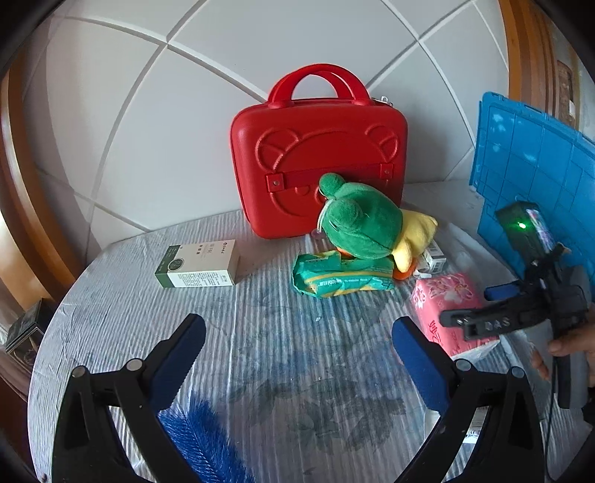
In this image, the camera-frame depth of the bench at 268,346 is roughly 0.263 metres.
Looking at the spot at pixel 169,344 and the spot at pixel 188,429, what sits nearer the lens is the spot at pixel 169,344.
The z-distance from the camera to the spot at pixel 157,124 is 0.361 metres.
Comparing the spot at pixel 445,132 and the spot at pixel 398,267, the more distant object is the spot at pixel 445,132.
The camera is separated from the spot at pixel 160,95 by 0.324 metres.
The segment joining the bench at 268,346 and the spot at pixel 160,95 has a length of 0.503 metres.
